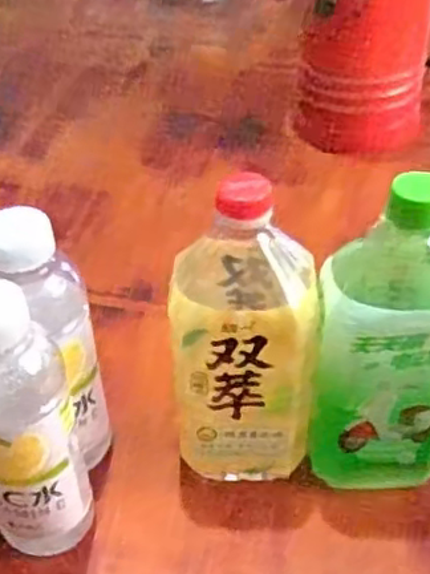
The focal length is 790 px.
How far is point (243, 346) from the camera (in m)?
0.464
